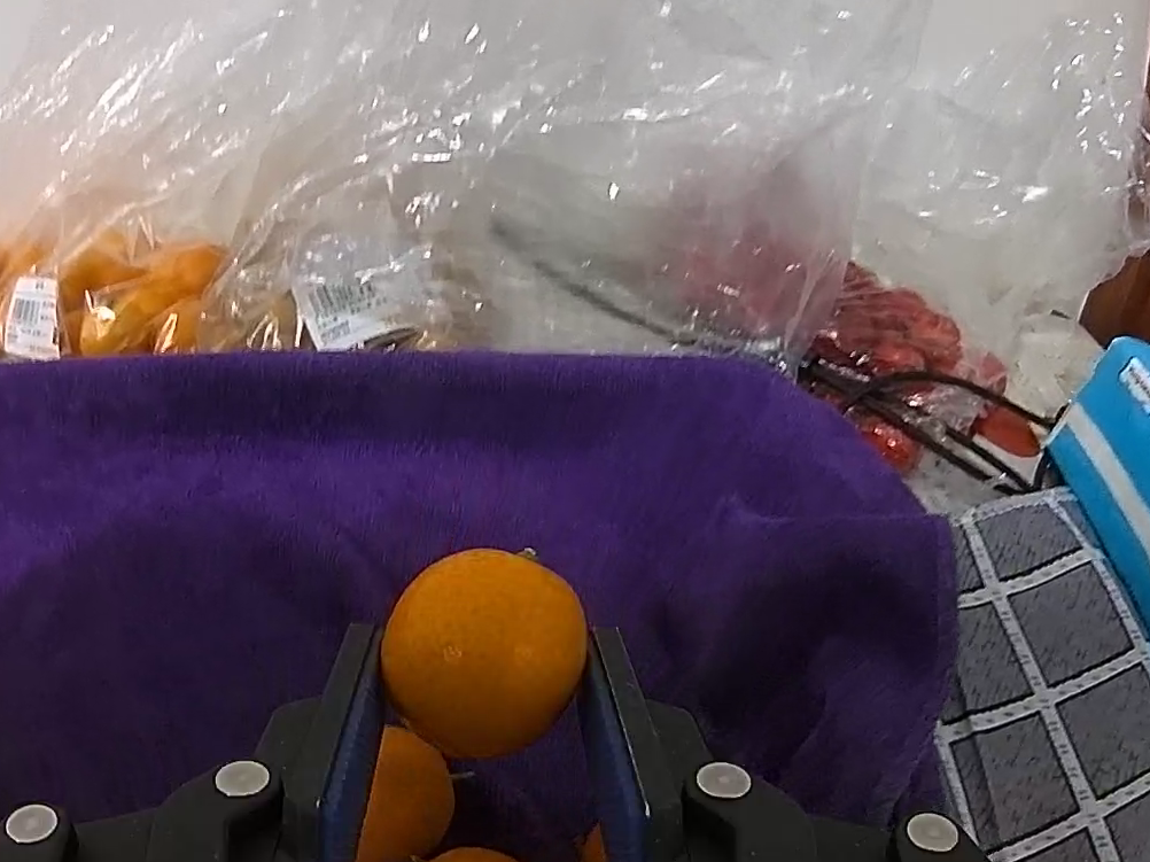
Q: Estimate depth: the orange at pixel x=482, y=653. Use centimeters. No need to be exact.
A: 10 centimeters
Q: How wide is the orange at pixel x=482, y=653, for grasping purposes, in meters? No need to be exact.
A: 0.03 meters
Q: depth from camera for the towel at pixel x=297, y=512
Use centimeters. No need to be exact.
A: 21 centimeters
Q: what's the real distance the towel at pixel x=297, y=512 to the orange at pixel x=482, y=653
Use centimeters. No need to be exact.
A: 12 centimeters
